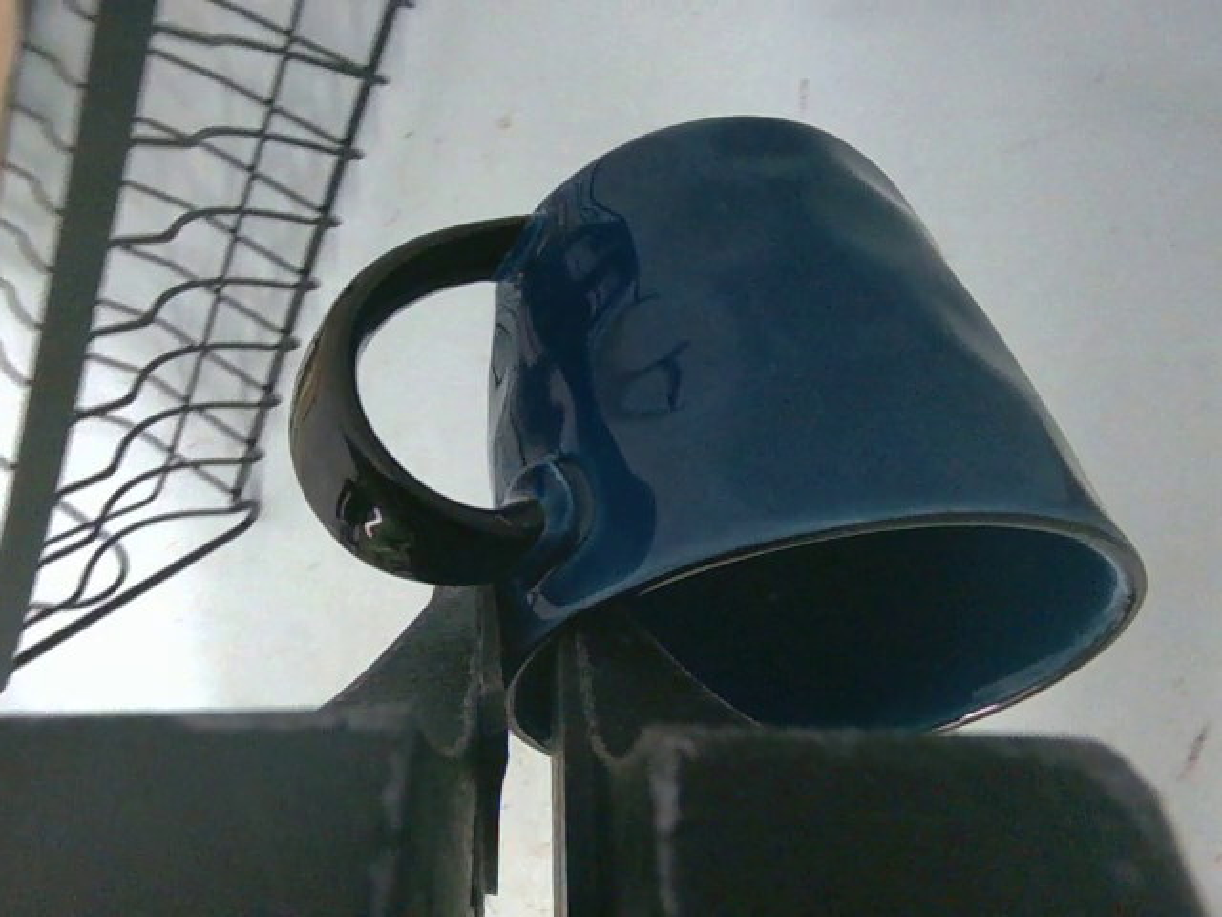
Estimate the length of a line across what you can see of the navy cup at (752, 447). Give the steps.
True span ≈ 8.1 cm
Edges: (502, 604), (978, 306)
Span in pixels = √((978 − 502)² + (604 − 306)²) = 562 px
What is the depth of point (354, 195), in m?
0.33
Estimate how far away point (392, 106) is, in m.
0.31
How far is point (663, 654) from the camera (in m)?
0.09
